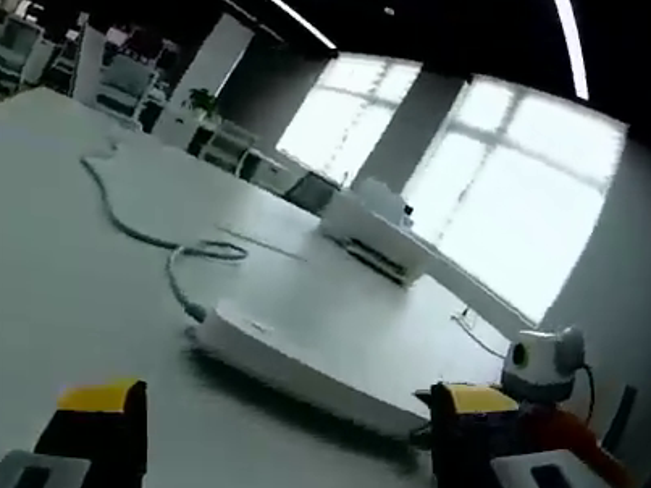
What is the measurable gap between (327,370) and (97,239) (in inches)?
9.38

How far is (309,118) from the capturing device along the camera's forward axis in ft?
14.30

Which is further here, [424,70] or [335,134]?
[335,134]

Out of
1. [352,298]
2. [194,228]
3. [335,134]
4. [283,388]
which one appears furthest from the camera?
[335,134]

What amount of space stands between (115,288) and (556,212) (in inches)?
108.03

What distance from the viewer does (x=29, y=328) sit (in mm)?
136

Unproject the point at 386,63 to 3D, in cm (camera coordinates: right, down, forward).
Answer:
(81.0, -218.1, 371.6)

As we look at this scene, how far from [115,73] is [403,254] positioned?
8.627 feet

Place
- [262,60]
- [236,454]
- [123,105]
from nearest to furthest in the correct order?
[236,454]
[123,105]
[262,60]

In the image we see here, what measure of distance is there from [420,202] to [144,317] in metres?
2.96

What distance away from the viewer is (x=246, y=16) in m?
4.40

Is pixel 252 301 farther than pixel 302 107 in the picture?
No

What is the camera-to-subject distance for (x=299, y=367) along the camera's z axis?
21.7cm

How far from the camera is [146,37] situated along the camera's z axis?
418.4 centimetres

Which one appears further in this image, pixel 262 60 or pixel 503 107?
pixel 262 60

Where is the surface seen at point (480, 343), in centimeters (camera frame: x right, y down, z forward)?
(52.8, 33.3, 102.8)

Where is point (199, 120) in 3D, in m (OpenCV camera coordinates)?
(-1.263, -1.263, 3.133)

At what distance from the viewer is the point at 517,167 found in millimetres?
2443

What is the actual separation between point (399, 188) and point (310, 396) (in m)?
3.06

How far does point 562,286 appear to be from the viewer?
200.0 cm

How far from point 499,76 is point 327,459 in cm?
340.3

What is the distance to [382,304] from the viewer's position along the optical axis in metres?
0.72

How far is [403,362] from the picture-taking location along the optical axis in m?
0.47
